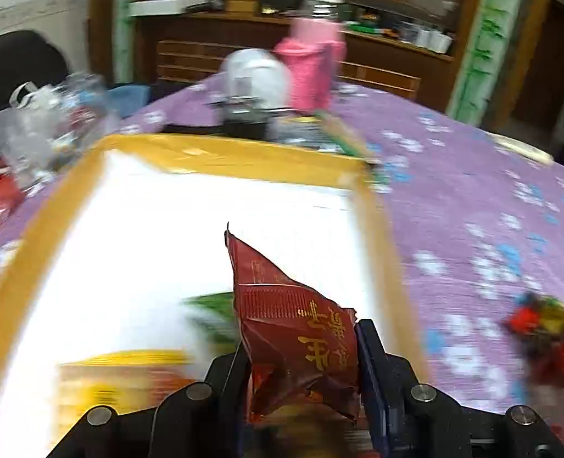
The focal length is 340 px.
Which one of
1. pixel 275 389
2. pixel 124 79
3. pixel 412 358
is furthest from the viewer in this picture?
pixel 124 79

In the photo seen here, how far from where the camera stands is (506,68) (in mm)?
991

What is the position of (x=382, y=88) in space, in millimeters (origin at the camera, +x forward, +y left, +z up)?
(1088, -349, 506)

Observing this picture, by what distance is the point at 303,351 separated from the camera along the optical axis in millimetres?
83

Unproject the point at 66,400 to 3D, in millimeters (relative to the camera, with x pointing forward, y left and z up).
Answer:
(123, 106, -81)

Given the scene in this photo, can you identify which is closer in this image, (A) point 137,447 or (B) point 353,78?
(A) point 137,447

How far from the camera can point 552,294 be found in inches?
9.82

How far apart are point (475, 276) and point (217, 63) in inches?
46.64

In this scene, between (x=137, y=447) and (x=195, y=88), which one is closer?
(x=137, y=447)

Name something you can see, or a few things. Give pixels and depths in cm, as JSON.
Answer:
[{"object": "dark red snack packet", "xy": [297, 333], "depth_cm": 8.5}, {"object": "yellow box", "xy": [385, 235], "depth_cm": 21.4}]

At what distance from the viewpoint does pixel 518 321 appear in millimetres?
208

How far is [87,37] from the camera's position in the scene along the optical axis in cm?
130.1

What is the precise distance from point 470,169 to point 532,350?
0.30 m

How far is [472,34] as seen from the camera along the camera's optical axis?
90.2 cm

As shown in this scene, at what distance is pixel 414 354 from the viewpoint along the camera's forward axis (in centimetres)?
15.0

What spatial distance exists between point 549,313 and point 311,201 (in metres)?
0.23

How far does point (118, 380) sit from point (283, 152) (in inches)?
8.40

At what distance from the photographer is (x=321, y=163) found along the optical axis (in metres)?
0.28
